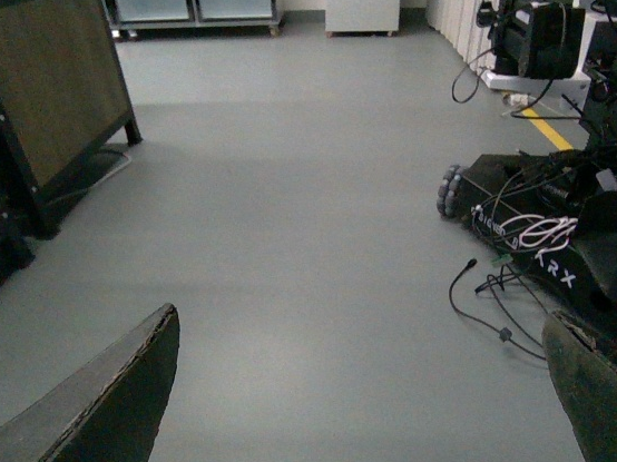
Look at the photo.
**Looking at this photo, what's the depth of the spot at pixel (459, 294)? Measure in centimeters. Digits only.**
97.2

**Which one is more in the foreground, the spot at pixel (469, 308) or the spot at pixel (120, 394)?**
spot at pixel (120, 394)

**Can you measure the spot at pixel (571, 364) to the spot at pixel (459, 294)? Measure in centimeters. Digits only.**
93.6

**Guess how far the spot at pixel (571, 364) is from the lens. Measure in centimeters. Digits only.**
8.7

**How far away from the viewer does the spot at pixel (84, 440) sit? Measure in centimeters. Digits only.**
6.8

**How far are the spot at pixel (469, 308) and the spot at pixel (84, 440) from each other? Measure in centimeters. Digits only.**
95.3

